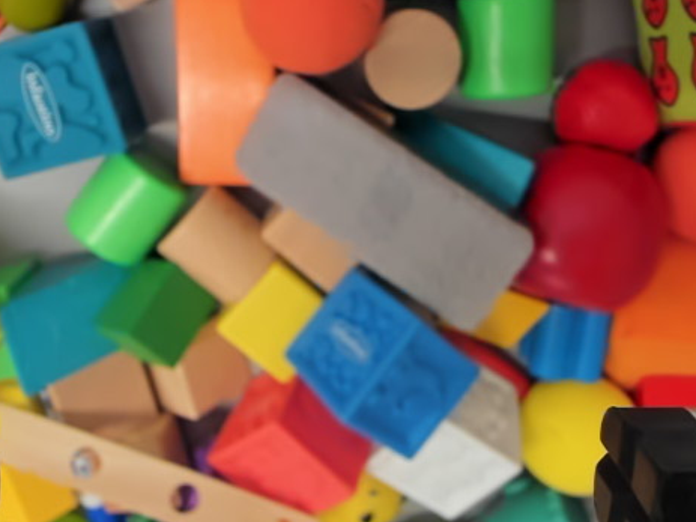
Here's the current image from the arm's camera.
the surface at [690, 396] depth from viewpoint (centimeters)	39.3
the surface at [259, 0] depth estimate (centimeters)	29.5
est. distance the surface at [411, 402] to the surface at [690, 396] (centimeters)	15.5
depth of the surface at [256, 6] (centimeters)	29.8
